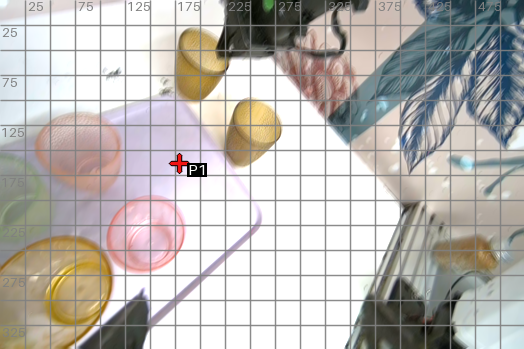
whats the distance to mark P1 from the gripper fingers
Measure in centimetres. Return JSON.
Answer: {"value_cm": 30}
